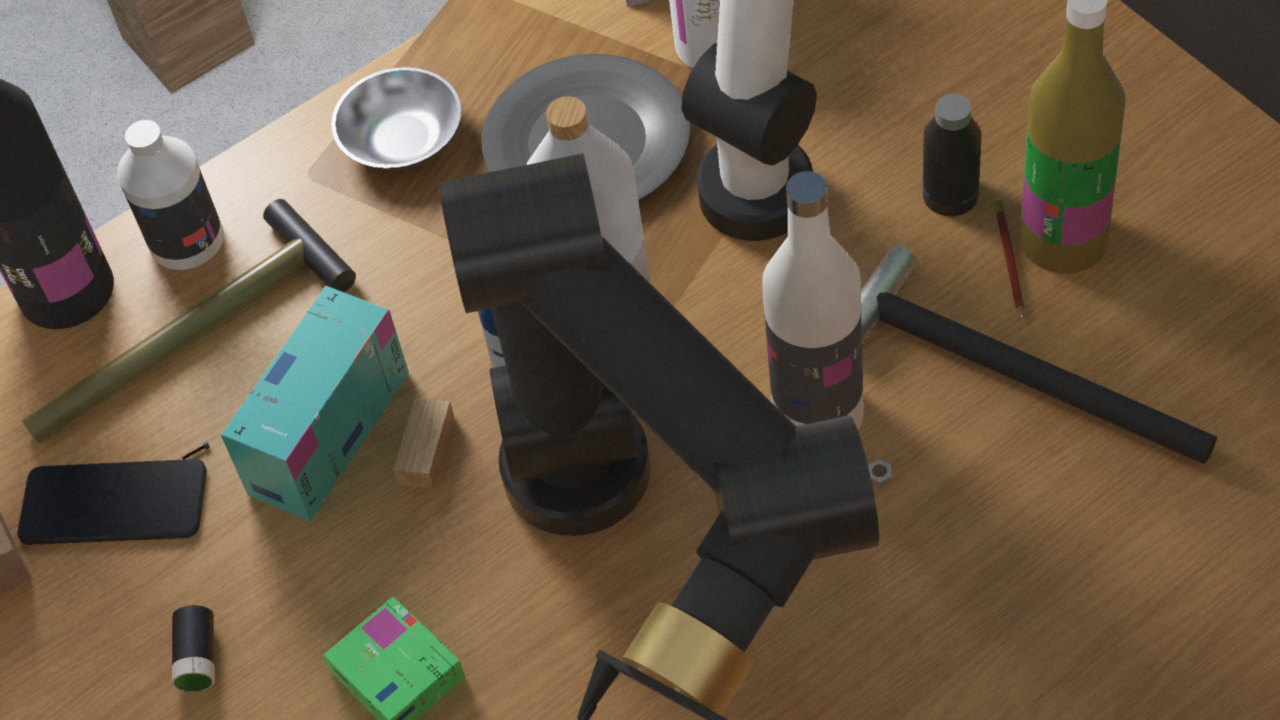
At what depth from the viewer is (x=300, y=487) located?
1866 millimetres

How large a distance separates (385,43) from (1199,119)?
1664 mm

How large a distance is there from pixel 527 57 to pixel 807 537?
2.503ft

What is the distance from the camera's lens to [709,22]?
6.837 ft

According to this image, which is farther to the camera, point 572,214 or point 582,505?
point 582,505

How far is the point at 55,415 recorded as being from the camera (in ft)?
6.439

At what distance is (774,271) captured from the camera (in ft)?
5.737

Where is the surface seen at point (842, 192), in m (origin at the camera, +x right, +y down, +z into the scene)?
(0.181, -0.150, 2.051)

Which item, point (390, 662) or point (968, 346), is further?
point (968, 346)

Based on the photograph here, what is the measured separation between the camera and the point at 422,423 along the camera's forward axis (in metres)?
1.922

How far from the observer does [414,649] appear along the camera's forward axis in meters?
1.795

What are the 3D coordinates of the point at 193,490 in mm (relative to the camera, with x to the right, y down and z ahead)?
(-375, 110, 1924)

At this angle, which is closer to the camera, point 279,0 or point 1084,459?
point 1084,459

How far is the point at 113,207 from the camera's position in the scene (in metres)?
3.311

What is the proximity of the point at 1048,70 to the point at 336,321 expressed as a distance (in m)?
0.615

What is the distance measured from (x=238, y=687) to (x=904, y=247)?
672 mm

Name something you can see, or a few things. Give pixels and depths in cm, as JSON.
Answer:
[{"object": "bowl", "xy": [396, 118], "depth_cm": 214.3}, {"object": "bottle", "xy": [169, 198], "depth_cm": 199.0}]

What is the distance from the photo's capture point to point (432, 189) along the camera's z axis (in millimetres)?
2096
